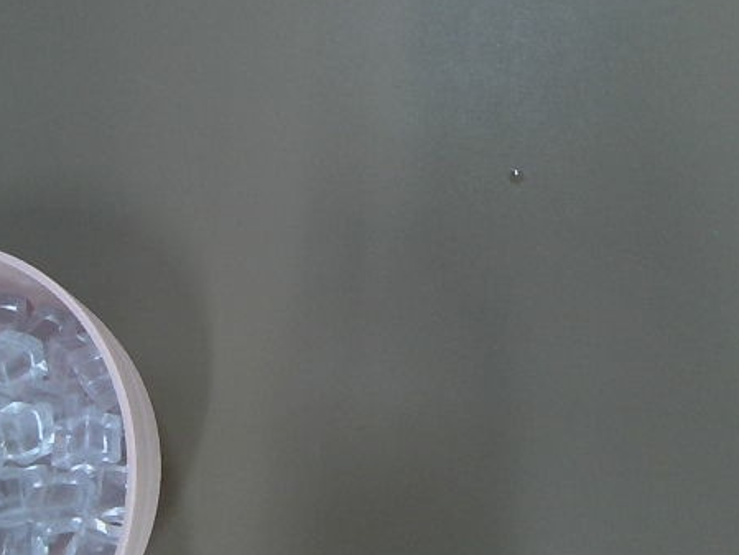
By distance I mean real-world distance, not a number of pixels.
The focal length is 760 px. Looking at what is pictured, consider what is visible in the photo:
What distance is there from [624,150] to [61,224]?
30.3cm

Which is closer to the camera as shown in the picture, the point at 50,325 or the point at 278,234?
the point at 50,325

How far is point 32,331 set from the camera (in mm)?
357

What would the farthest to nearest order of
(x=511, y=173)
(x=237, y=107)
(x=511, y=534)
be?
(x=237, y=107) > (x=511, y=173) > (x=511, y=534)

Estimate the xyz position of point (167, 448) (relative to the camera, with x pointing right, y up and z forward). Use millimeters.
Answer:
(-105, -89, 390)

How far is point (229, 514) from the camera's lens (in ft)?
1.241

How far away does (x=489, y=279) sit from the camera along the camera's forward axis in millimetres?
379

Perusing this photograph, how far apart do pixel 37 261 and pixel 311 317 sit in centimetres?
16.2

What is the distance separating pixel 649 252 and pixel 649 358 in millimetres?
51

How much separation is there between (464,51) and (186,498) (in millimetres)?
272

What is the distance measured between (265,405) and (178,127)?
0.162m

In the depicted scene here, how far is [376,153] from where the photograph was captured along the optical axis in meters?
0.401

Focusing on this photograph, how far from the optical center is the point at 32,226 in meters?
0.425

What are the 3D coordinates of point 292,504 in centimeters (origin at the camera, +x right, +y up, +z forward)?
(-3.8, -11.3, 37.4)

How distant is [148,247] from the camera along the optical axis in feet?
1.350

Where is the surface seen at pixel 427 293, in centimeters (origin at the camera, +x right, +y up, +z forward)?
(2.9, -0.8, 38.3)

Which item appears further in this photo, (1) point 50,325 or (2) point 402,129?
(2) point 402,129

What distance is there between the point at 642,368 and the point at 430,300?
105 mm

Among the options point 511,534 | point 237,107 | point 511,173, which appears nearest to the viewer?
point 511,534

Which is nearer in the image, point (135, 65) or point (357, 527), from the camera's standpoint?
point (357, 527)

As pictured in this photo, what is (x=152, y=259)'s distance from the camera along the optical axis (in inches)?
16.14

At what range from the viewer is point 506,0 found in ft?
1.329

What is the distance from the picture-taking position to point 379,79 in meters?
0.408
